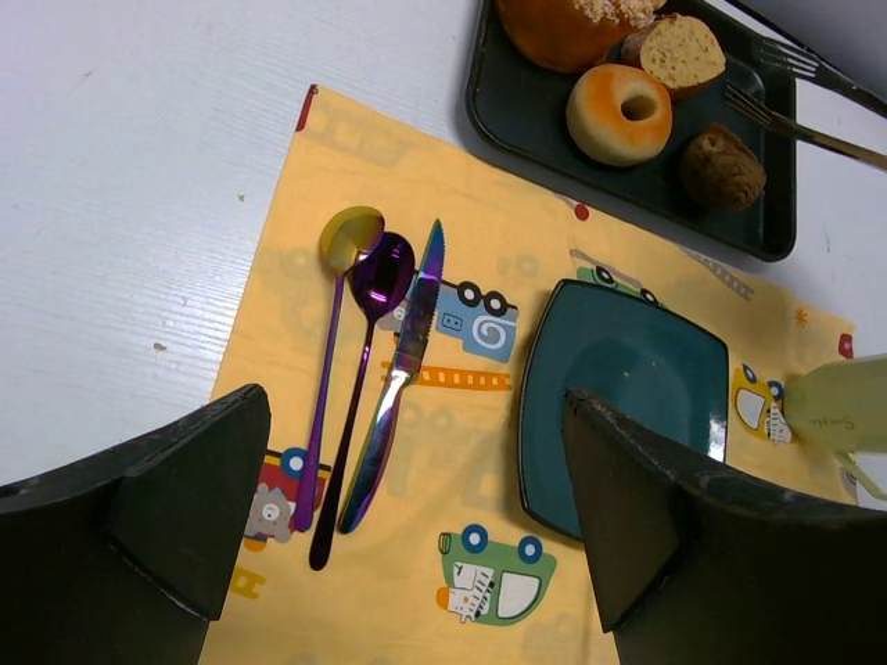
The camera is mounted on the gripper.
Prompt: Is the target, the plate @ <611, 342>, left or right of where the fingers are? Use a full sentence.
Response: To center on the plate @ <611, 342>, the arm must translate right.

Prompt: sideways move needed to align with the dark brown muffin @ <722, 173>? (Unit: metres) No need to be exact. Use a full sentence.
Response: The left/right gap between the gripper fingers and the dark brown muffin @ <722, 173> measures 0.24 m right.

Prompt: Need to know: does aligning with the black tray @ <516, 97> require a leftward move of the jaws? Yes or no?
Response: no

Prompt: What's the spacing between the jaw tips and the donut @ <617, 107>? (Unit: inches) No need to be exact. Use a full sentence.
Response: From the end effector fingertips to the donut @ <617, 107> it is 15 in.

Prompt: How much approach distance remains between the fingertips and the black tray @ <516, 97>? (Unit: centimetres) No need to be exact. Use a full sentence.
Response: Ignoring sideways offset, the black tray @ <516, 97> is ahead of the fingertips along the approach axis by 34 cm.

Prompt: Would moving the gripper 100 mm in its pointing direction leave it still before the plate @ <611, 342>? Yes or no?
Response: yes

